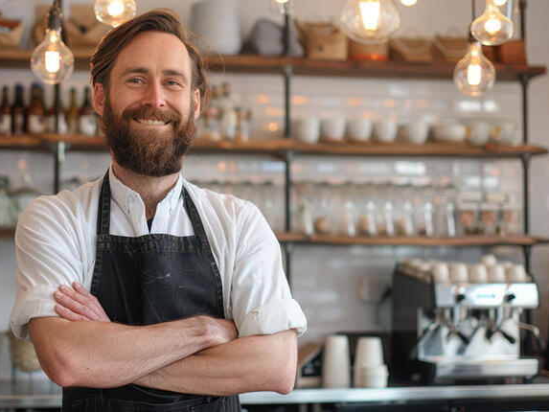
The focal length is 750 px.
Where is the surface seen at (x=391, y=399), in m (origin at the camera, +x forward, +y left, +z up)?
(3.33, -0.51, -0.84)

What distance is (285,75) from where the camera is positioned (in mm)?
3952

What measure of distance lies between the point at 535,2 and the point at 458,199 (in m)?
1.24

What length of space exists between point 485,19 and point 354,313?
2324mm

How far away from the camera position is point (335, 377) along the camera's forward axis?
136 inches

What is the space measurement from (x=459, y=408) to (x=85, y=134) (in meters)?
2.19

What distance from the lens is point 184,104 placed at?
177 cm

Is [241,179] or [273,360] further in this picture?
[241,179]

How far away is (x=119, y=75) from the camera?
176 cm

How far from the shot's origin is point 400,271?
3.96 m

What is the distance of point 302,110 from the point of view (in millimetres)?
4179

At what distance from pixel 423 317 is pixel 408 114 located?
1274mm

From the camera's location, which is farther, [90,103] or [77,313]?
[90,103]

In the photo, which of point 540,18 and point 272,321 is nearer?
point 272,321

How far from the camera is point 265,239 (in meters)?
1.84

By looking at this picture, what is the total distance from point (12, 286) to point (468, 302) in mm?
2286

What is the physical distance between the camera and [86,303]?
1.64 metres

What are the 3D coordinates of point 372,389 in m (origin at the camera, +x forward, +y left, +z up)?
(3.32, -0.43, -0.80)

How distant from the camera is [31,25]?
12.9 feet

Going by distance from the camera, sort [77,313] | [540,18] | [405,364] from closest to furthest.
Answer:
[77,313]
[405,364]
[540,18]

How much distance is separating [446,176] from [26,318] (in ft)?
10.2

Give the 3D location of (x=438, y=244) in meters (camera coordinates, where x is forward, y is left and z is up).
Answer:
(3.93, -0.84, -0.20)

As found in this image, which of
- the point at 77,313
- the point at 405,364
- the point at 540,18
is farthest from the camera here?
the point at 540,18
